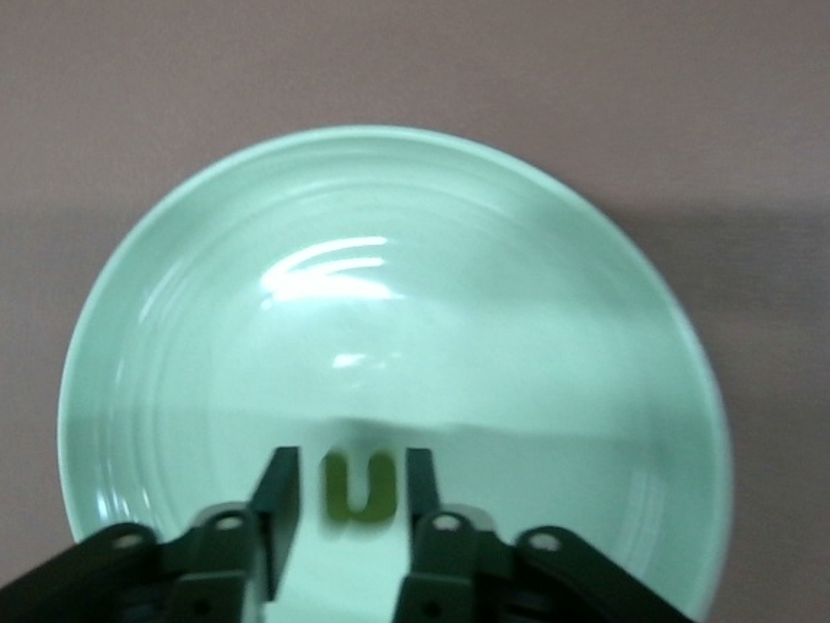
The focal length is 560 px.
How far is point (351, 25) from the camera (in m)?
0.181
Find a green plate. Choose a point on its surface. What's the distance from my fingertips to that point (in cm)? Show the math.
Where the fingertips would meet: at (350, 501), depth ≈ 16.4 cm
Green plate: at (178, 312), depth ≈ 18.6 cm
Ahead = object depth - fingertip depth = 18.6 - 16.4 = 2.2 cm
Right of the fingertips ≈ -5.8 cm
Down from the fingertips ≈ -5.4 cm
Straight-line distance = √(ahead² + right² + down²) = √(2.2² + (-5.8)² + (-5.4)²) = 8.2 cm
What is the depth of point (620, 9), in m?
0.166
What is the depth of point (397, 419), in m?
0.183
